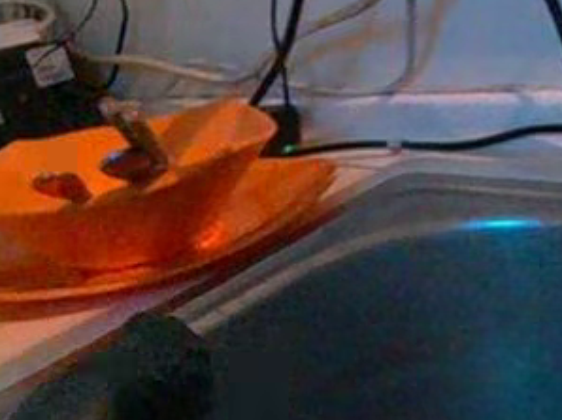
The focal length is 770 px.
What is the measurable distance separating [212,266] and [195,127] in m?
0.144

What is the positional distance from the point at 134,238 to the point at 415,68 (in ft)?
0.779

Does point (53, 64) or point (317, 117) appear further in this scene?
point (53, 64)

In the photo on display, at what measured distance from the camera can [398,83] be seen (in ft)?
1.803

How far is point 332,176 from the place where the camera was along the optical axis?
1.548 feet

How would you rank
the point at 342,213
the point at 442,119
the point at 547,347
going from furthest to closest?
the point at 442,119
the point at 342,213
the point at 547,347

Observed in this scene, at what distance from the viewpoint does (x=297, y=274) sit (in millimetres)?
396

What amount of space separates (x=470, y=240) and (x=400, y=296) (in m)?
0.049

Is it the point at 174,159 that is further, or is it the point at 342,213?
the point at 174,159

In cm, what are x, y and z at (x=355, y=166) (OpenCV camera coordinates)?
(5.2, -2.9, 52.5)

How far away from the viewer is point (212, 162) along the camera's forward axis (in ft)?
1.271

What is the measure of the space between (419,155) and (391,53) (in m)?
0.075

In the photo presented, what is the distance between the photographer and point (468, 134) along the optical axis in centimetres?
50.9

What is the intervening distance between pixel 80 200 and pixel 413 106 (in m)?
0.257

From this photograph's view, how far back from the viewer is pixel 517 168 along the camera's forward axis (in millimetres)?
457

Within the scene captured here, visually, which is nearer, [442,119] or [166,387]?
[166,387]

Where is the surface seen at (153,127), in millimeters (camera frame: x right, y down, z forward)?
(-83, -54, 536)

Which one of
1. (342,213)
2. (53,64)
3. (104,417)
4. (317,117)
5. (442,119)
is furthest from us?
(53,64)

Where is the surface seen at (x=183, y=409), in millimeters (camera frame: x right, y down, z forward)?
(-12, 24, 93)

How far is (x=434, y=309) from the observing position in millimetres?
412

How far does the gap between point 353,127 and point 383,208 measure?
144 millimetres

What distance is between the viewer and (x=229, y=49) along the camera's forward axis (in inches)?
25.63

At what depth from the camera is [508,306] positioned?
0.401 m
